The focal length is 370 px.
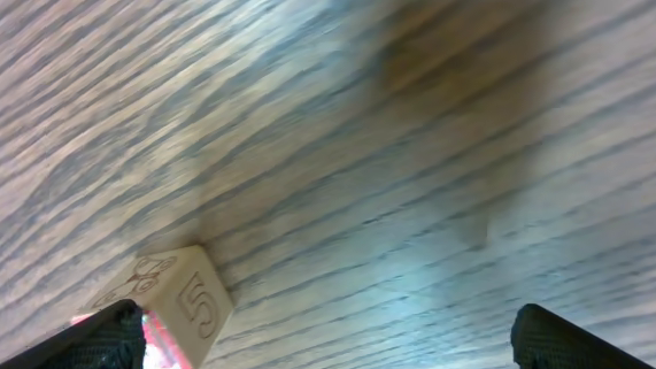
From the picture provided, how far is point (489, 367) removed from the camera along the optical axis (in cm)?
13.0

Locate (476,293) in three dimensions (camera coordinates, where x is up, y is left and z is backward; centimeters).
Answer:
(-3.5, -4.8, -11.8)

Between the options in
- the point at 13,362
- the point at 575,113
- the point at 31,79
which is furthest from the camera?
the point at 31,79

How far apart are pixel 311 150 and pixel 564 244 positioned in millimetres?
78

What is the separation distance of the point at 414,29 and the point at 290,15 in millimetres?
31

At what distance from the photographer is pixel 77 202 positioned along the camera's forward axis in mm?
131

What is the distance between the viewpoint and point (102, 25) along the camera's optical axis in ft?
0.340

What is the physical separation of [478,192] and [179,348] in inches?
3.78

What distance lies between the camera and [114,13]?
102mm

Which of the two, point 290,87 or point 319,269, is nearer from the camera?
point 290,87

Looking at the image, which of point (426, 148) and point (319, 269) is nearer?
point (426, 148)

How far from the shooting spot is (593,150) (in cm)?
9.4

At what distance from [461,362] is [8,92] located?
174 mm

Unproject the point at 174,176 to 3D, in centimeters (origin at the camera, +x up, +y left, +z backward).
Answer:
(0.3, 4.9, -12.0)

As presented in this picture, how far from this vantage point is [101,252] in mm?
138

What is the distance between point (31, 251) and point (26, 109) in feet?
0.192

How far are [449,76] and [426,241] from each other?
0.049 meters

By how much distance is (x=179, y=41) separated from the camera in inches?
4.01

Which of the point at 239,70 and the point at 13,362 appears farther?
the point at 239,70

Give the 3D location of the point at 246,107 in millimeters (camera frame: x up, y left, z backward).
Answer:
(22, 23, -106)

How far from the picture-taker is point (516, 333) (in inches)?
3.69

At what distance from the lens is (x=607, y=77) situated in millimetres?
87

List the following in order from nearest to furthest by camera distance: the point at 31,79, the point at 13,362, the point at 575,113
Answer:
the point at 13,362, the point at 575,113, the point at 31,79
